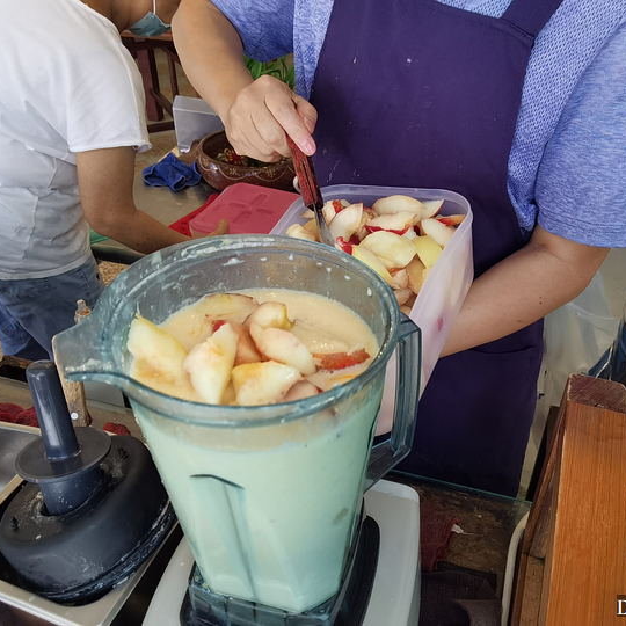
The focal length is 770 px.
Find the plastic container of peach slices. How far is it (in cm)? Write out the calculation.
Pixel: (436, 284)
Opposite edges: (390, 187), (424, 386)
Span in pixels = √((424 - 390)² + (386 - 187)²) = 202 px
True span ≈ 18.8 cm
Depth = focal length × true span / span in pixels = 770 × 18.8 / 202 = 71.7 cm
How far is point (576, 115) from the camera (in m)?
0.775
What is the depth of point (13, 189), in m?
1.266
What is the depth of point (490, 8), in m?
0.777
